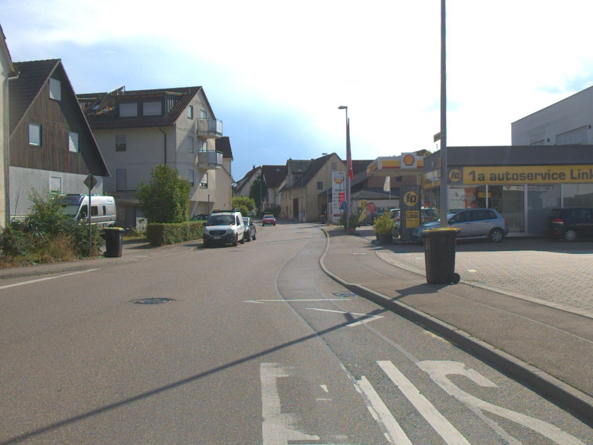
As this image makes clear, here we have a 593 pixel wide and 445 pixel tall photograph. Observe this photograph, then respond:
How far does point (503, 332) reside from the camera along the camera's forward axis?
7313mm

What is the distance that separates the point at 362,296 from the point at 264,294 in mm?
1858

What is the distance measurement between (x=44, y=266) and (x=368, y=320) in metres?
12.0

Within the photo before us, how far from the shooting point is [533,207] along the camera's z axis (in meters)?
28.8

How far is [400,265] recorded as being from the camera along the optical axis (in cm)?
1667

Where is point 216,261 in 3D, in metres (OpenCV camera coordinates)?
(-2.64, 1.25, 20.43)

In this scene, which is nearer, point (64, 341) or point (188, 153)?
point (64, 341)

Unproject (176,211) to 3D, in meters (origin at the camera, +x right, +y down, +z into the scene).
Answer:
(-7.13, -0.61, 36.78)

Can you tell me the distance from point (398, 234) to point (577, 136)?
1028 cm

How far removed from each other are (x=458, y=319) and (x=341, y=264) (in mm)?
9565

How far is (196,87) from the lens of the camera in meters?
55.9

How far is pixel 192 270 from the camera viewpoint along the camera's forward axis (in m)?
17.2

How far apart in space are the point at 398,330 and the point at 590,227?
22.0 meters

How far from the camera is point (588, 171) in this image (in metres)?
29.1

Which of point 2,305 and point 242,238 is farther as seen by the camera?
point 242,238

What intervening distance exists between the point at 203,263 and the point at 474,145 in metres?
15.8

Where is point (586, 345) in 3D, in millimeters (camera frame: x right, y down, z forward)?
(3055, 1236, 6509)

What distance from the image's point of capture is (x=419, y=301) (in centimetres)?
986

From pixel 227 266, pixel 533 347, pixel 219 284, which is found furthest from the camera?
pixel 227 266

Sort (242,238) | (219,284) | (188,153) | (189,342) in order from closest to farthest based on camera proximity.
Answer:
(189,342) → (219,284) → (242,238) → (188,153)

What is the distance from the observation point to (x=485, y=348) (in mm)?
6839

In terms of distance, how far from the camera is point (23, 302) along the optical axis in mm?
11039

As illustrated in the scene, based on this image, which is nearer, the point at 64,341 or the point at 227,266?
the point at 64,341
